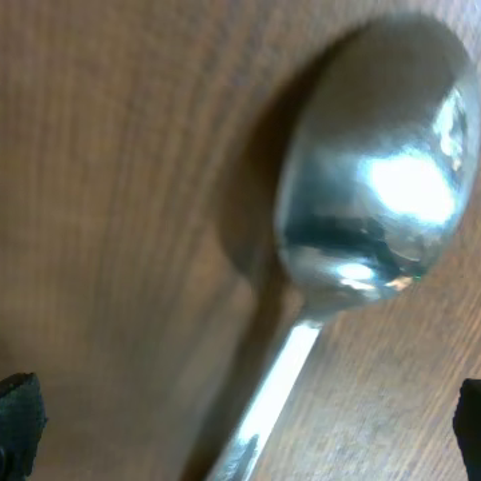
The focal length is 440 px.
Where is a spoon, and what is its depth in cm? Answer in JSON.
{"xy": [381, 162], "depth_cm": 8.8}
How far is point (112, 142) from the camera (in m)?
0.098
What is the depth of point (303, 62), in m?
0.094
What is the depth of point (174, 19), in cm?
8.9
